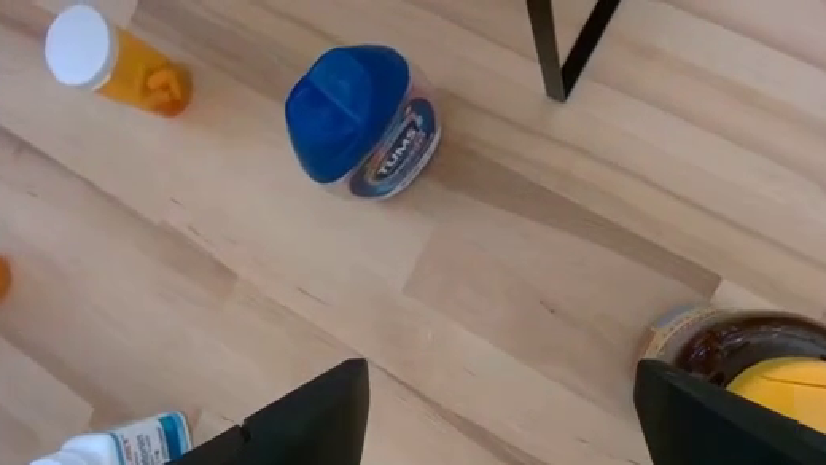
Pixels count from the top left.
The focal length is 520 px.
Q: A graduated filter darkens the photo progressively toward its bottom edge. Which of the blue bottle at (362, 120) or the yellow cap at (818, 392) gets darkened more?
A: the yellow cap
Q: If x runs from the photo's left edge rightward, is the blue bottle at (362, 120)'s x minus the yellow cap at (818, 392)'s x negative?
A: yes
Q: If you slide a card upward over the picture from the bottom, which of the blue bottle at (362, 120) or the yellow cap at (818, 392) disappears later?
A: the blue bottle
Q: Where would you grab the yellow cap at (818, 392), its right or left side, to pull it out toward the nearest side edge of the image?
A: right
